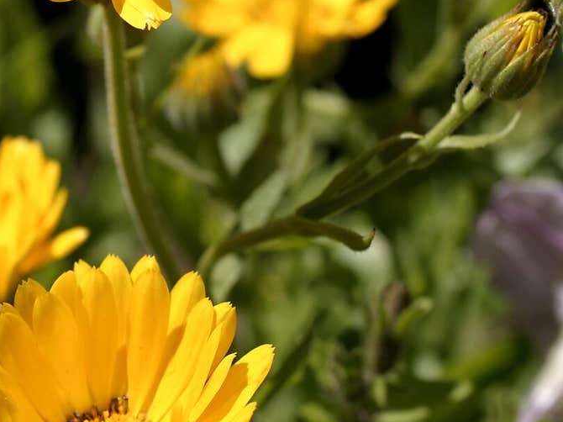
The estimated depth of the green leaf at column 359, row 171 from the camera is 0.331 meters.
